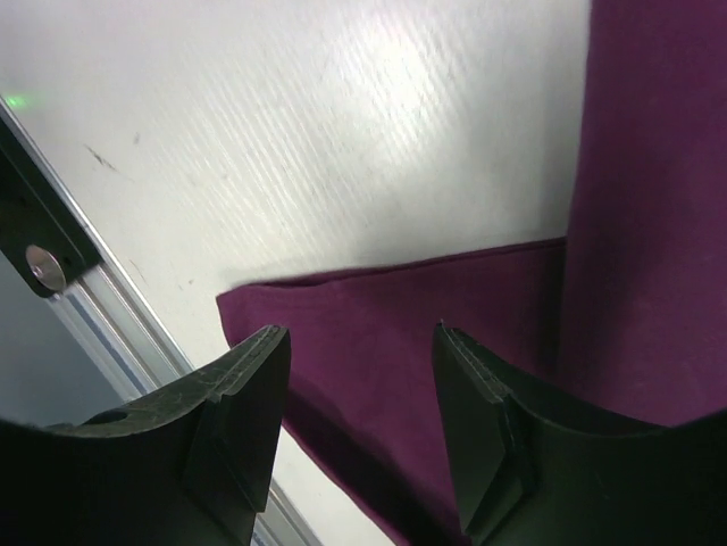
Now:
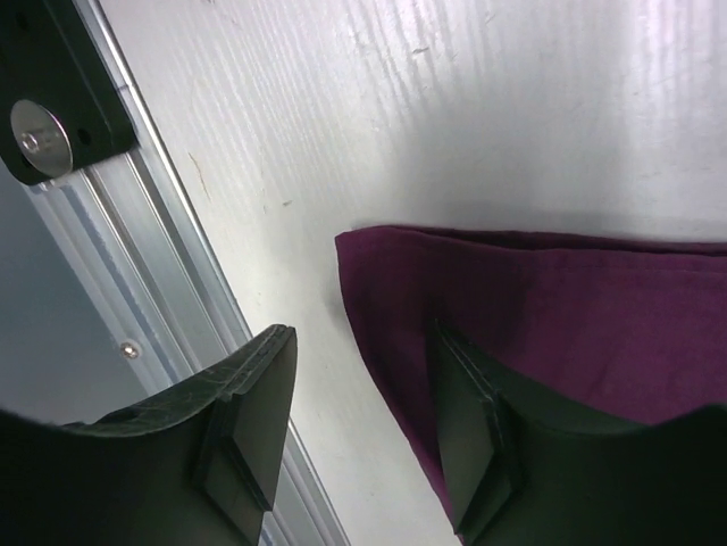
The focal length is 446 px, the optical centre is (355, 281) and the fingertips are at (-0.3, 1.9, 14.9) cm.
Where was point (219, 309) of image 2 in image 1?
[181, 366]
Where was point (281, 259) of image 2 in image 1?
[201, 320]
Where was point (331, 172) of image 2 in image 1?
[207, 257]
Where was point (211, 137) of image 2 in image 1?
[138, 247]
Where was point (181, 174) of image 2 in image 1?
[131, 275]
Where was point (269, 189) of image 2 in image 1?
[179, 274]
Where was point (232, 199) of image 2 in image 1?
[161, 284]
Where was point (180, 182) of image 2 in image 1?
[132, 280]
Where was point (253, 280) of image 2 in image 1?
[192, 339]
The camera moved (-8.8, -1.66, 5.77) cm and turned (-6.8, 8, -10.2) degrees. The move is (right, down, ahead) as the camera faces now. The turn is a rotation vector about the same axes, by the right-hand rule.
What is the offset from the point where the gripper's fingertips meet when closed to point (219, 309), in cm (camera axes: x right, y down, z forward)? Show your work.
Match in image 1: (181, 366)
Lens distortion: small
With the camera's turn undone = (181, 366) rotated by (6.8, -8, 10.2) degrees = (99, 277)
Parallax in x = 99 - 219 = -120 px
Pixels from centre = 99 - 355 = -256 px
Depth = (focal length * move right - pixels from centre * move ahead) / parallax = (446 * (-8.8) - (-256) * 5.77) / (-120) = (-3924.8 - (-1477.12)) / (-120) = -2447.68 / (-120) = 20.4 cm
Right of the camera = (x - centre x) * depth / focal length = (219 - 355) * 20.4 / 446 = -6.2 cm
Down from the camera = (y - centre y) * depth / focal length = (309 - 281) * 20.4 / 446 = 1.3 cm
Offset = (right, down, depth) - fingertips = (-6.2, 1.3, 20.4) - (-0.3, 1.9, 14.9) = (-5.9, -0.6, 5.5) cm
Between the fingers? no
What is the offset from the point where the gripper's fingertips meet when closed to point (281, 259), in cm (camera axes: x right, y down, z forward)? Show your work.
Match in image 1: (201, 320)
Lens distortion: small
With the camera's turn undone = (201, 320) rotated by (6.8, -8, 10.2) degrees = (127, 233)
Parallax in x = 127 - 281 = -154 px
Pixels from centre = 127 - 355 = -228 px
Depth = (focal length * move right - pixels from centre * move ahead) / parallax = (446 * (-8.8) - (-228) * 5.77) / (-154) = (-3924.8 - (-1315.56)) / (-154) = -2609.24 / (-154) = 16.9 cm
Right of the camera = (x - centre x) * depth / focal length = (281 - 355) * 16.9 / 446 = -2.8 cm
Down from the camera = (y - centre y) * depth / focal length = (259 - 281) * 16.9 / 446 = -0.8 cm
Offset = (right, down, depth) - fingertips = (-2.8, -0.8, 16.9) - (-0.3, 1.9, 14.9) = (-2.5, -2.7, 2.0) cm
Between the fingers? no
